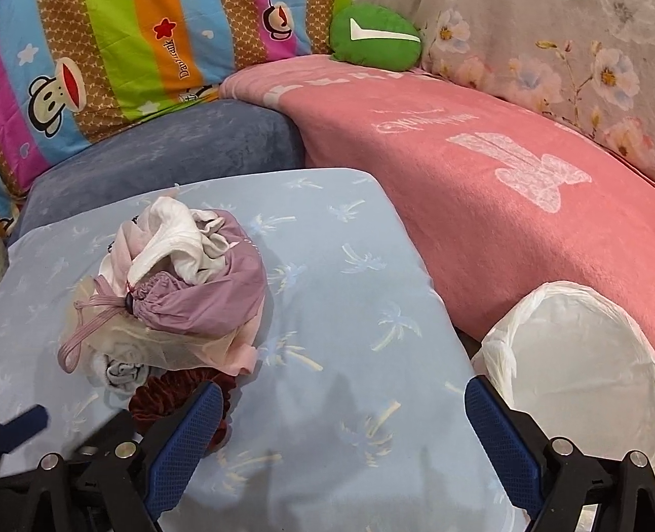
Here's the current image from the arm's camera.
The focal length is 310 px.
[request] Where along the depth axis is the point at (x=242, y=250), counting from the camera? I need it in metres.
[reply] 0.241 m
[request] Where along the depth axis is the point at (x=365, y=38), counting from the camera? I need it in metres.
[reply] 0.938 m
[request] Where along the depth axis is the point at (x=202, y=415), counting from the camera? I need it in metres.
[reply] 0.092 m
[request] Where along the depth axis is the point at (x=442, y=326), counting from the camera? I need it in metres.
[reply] 0.258 m
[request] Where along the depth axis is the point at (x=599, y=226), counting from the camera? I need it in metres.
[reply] 0.321 m
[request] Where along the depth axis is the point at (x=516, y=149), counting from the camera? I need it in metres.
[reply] 0.471 m
